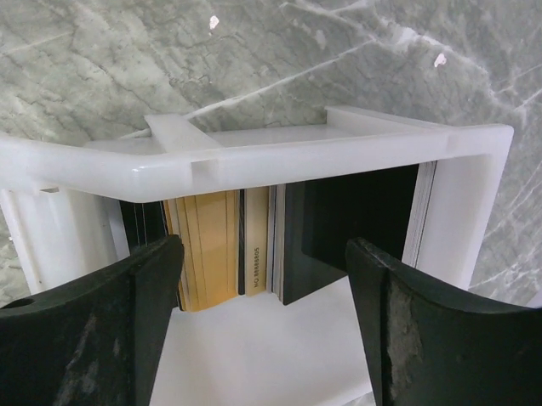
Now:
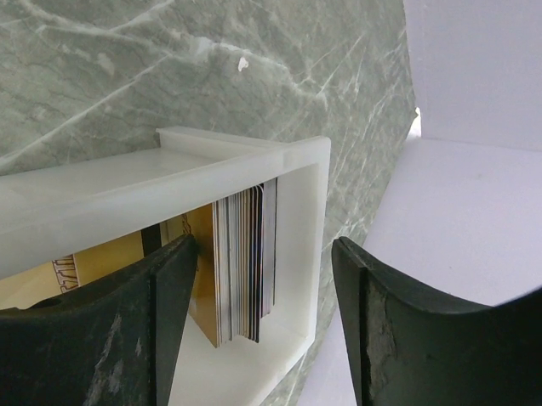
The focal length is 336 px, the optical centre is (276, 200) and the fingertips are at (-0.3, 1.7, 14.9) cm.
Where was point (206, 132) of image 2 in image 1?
[379, 113]
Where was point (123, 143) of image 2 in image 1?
[315, 109]
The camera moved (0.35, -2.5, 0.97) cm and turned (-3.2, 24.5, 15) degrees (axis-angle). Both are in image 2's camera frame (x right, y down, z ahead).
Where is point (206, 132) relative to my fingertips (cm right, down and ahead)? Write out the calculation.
In image 1: (379, 113)
Lens distortion: small
With the camera's turn undone = (379, 113) rotated by (3.2, -24.5, -15) degrees = (206, 90)
Parallax in y = 90 − 132 = -42 px
Pixels from centre = 90 − 200 = -110 px
Depth = (focal length × move down − pixels from centre × move ahead) / parallax = (336 × (-2.5) − (-110) × 0.97) / (-42) = (-840 − (-106.7)) / (-42) = -733.3 / (-42) = 17.5 cm
Right of the camera = (x − centre x) × depth / focal length = (206 − 276) × 17.5 / 336 = -3.6 cm
Down from the camera = (y − centre y) × depth / focal length = (132 − 200) × 17.5 / 336 = -3.5 cm
From the fingertips = (right, down, depth) − fingertips = (-3.6, -3.5, 17.5) − (-0.3, 1.7, 14.9) = (-3.3, -5.2, 2.6) cm
Would the fingertips close on that exact spot? no
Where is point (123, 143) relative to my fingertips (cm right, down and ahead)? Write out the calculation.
In image 1: (315, 109)
Lens distortion: small
With the camera's turn undone = (315, 109) rotated by (3.2, -24.5, -15) degrees = (138, 95)
Parallax in y = 95 − 143 = -48 px
Pixels from centre = 95 − 200 = -105 px
Depth = (focal length × move down − pixels from centre × move ahead) / parallax = (336 × (-2.5) − (-105) × 0.97) / (-48) = (-840 − (-101.85)) / (-48) = -738.15 / (-48) = 15.4 cm
Right of the camera = (x − centre x) × depth / focal length = (123 − 276) × 15.4 / 336 = -7.0 cm
Down from the camera = (y − centre y) × depth / focal length = (143 − 200) × 15.4 / 336 = -2.6 cm
From the fingertips = (right, down, depth) − fingertips = (-7.0, -2.6, 15.4) − (-0.3, 1.7, 14.9) = (-6.7, -4.3, 0.5) cm
Would the fingertips close on that exact spot? no
